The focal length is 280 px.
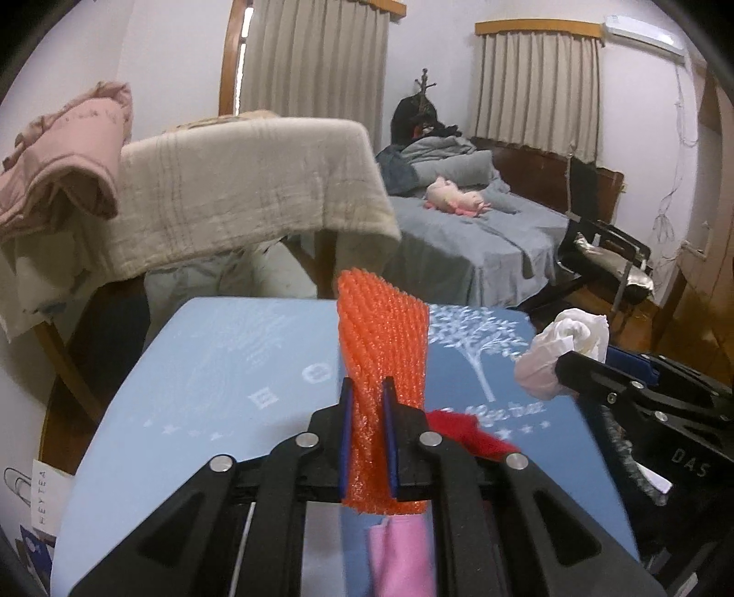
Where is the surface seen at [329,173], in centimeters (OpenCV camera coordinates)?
(-8.6, -31.8, 58.5)

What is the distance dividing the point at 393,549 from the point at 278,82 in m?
2.765

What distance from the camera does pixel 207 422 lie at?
234 mm

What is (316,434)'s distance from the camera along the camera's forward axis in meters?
0.086

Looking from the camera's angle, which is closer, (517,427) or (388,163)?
(517,427)

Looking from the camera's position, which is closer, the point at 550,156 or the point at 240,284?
the point at 240,284

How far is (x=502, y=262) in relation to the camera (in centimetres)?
91.1

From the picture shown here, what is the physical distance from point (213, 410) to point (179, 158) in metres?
0.467

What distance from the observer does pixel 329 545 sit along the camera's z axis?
0.510 feet

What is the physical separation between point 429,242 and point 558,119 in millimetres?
2286

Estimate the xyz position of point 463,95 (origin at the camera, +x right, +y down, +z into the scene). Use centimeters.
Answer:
(113.2, -256.7, 243.7)

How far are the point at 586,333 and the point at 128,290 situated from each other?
2.097 meters

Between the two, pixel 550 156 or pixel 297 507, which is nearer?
pixel 297 507

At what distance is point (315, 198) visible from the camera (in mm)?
598

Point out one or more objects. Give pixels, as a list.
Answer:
- orange foam net [382,349]

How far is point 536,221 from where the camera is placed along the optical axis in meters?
1.406

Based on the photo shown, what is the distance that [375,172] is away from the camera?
1.958 feet

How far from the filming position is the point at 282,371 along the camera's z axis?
306 mm
